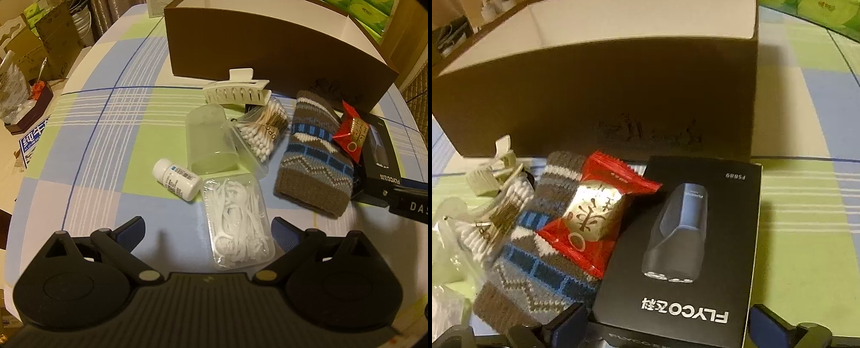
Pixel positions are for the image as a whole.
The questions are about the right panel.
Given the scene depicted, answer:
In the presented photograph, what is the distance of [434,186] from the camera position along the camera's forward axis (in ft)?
1.109

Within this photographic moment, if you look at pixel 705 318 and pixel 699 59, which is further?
pixel 699 59

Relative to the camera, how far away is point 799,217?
0.717 feet

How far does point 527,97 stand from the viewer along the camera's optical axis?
0.257 meters

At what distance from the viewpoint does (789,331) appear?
0.090 metres

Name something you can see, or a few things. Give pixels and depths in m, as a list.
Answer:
- sock [540, 252]: 0.190 m
- open brown box [600, 91]: 0.235 m
- red candy packet [595, 215]: 0.175 m
- black FLYCO shaver box [686, 252]: 0.165 m

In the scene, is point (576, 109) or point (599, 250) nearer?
point (599, 250)

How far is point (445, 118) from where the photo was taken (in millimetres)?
306

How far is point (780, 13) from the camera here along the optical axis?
51.5 cm

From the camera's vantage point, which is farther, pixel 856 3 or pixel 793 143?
pixel 856 3

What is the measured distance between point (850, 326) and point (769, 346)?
3.98 inches

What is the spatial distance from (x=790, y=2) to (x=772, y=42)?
0.503ft

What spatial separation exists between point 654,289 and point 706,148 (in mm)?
132

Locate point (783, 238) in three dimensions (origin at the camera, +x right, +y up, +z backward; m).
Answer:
(0.099, -0.044, -0.209)

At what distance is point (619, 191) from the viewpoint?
17.8 cm

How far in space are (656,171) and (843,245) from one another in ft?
0.477

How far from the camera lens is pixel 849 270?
0.179 meters

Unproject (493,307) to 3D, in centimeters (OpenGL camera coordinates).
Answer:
(-10.5, -8.5, -18.3)
